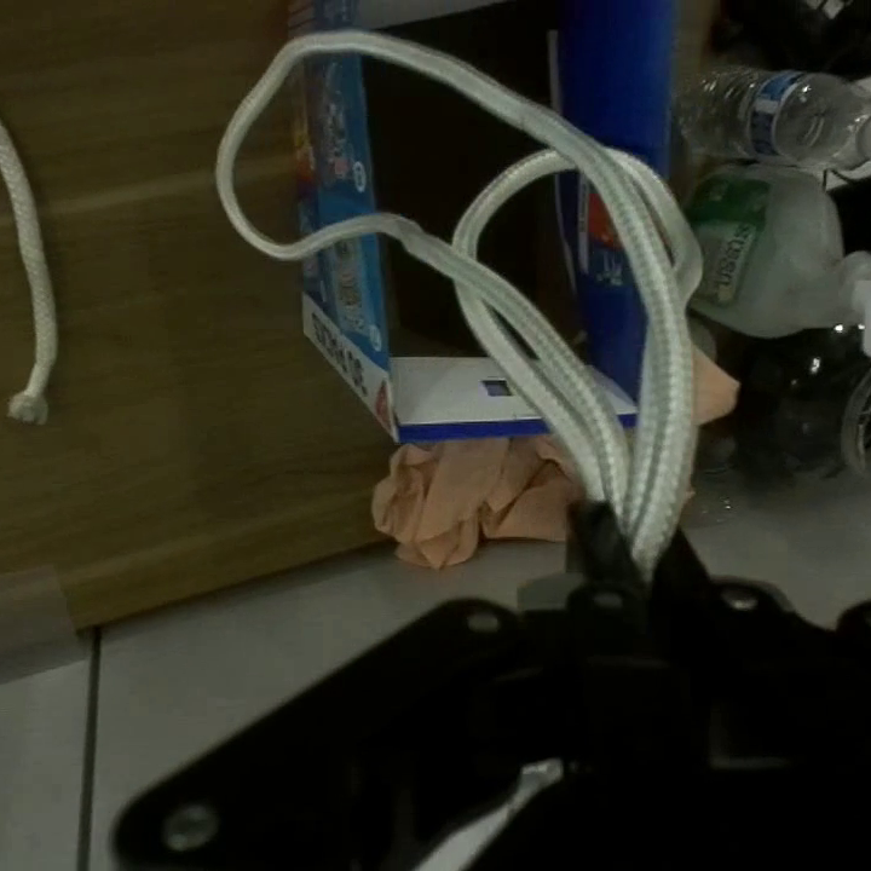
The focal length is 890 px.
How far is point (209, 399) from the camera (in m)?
0.674
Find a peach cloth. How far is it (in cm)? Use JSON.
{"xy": [492, 488], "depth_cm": 74.8}
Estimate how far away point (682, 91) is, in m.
0.696
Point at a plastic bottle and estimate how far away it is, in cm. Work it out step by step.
Pixel: (800, 119)
Endpoints: (788, 164), (796, 71)
Apparent size = sqrt((796 - 788)^2 + (164 - 71)^2) = 93 px
True size ≈ 5.9 cm
Depth = focal length * true size / apparent size = 890 * 5.9 / 93 = 56.5 cm
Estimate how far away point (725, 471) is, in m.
0.798
